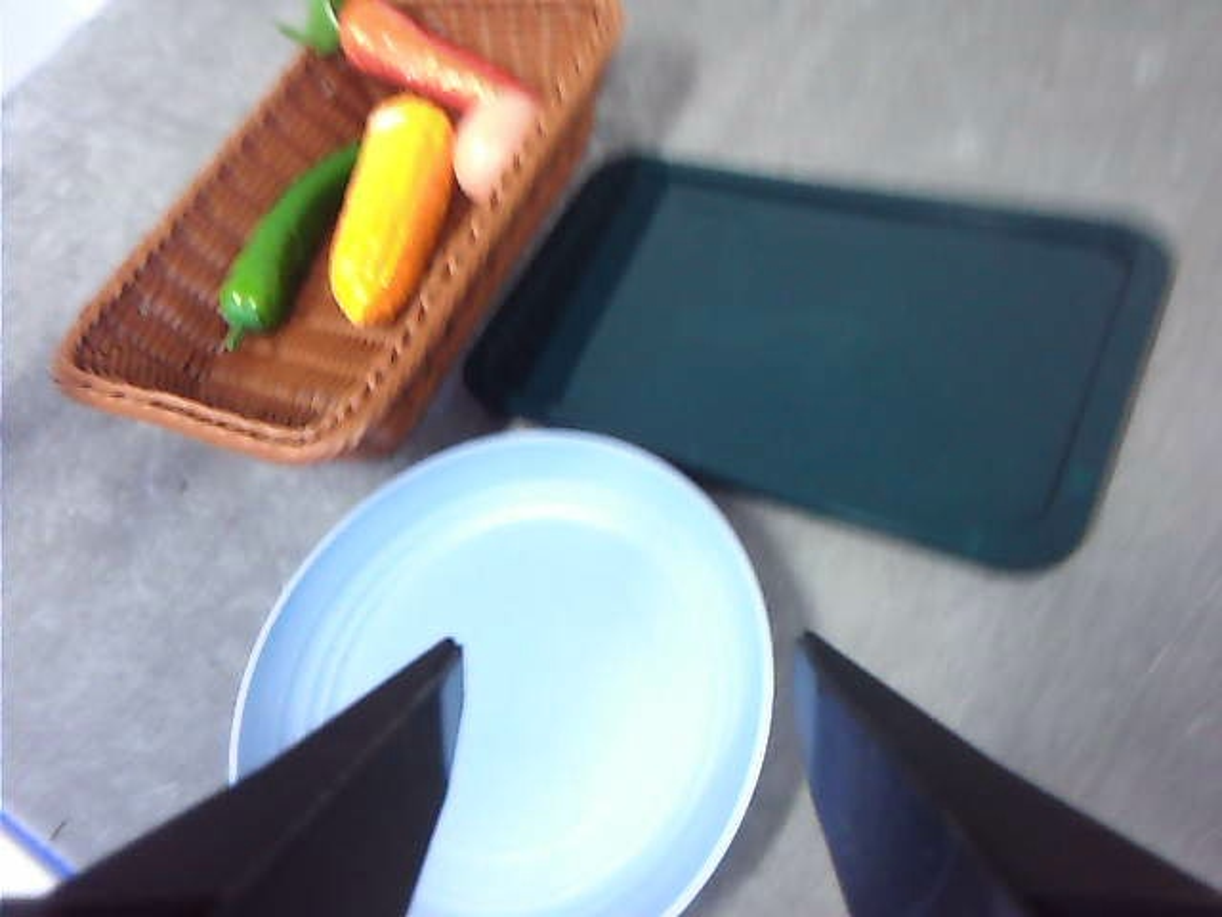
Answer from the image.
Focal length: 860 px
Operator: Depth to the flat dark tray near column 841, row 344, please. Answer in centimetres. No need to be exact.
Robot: 36 centimetres
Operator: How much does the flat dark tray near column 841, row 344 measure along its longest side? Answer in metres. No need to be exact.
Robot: 0.27 metres
